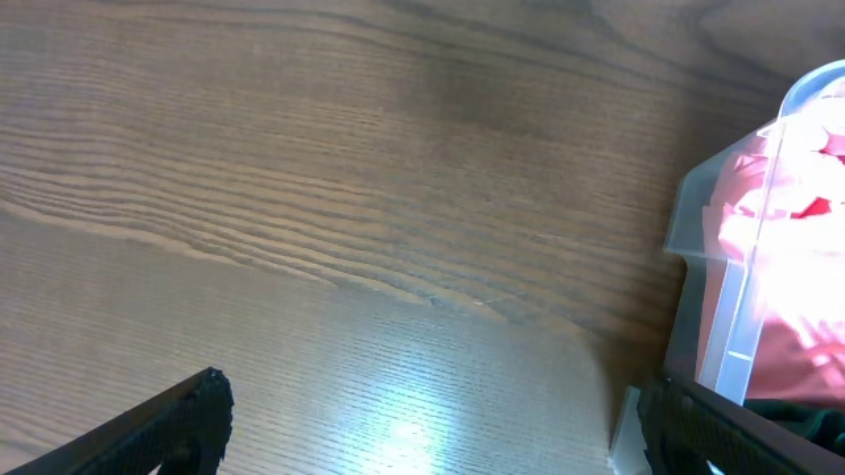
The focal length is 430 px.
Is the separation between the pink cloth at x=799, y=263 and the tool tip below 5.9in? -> no
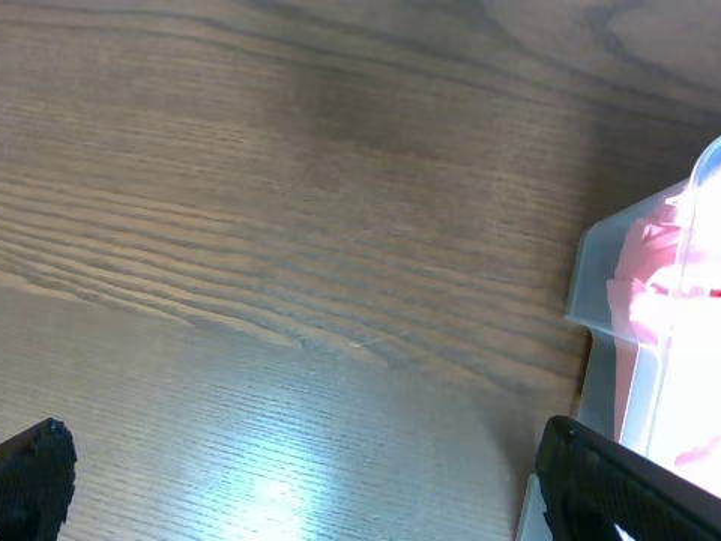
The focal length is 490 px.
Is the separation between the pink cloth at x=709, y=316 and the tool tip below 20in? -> yes
